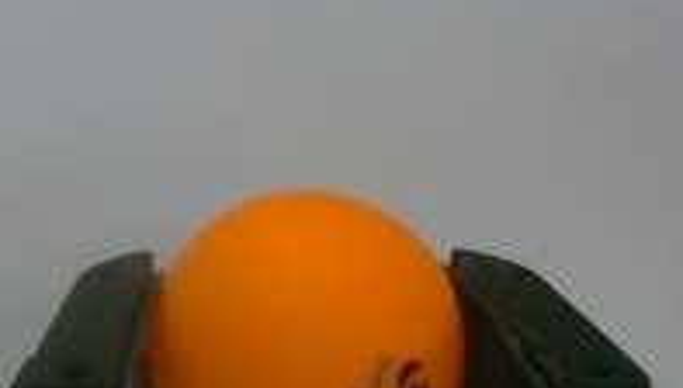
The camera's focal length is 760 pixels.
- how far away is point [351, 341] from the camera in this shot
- 6.9cm.
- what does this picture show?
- an orange ball held between two dark gripper fingers against a plain grey background.
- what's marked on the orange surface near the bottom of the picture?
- a small dark logo or print, partly cut off
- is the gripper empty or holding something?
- holding something
